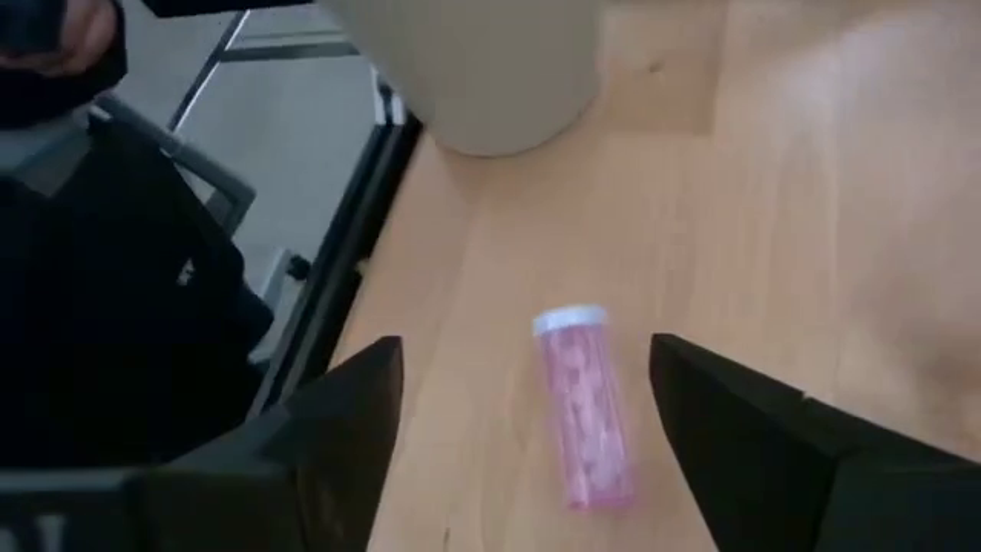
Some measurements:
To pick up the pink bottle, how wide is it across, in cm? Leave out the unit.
2.2
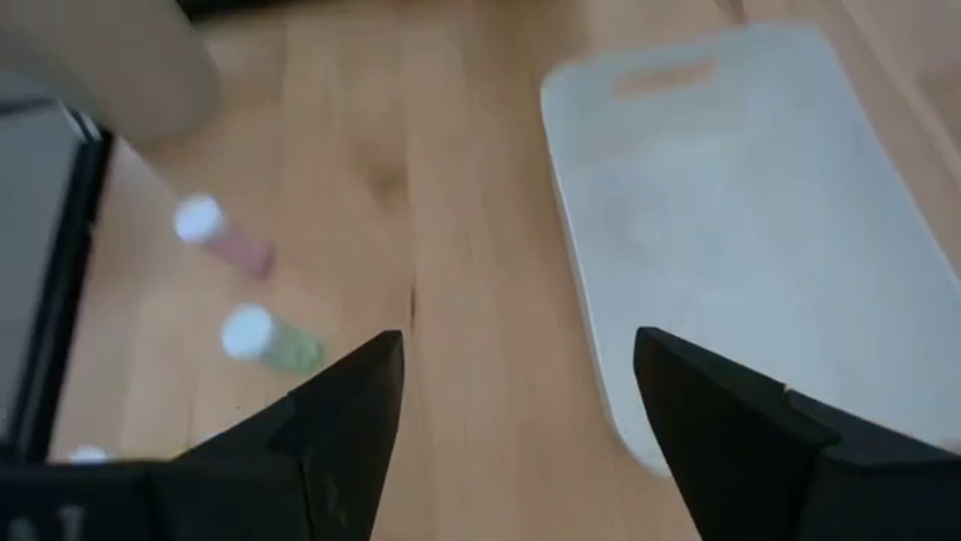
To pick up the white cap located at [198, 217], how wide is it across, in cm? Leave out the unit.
2.7
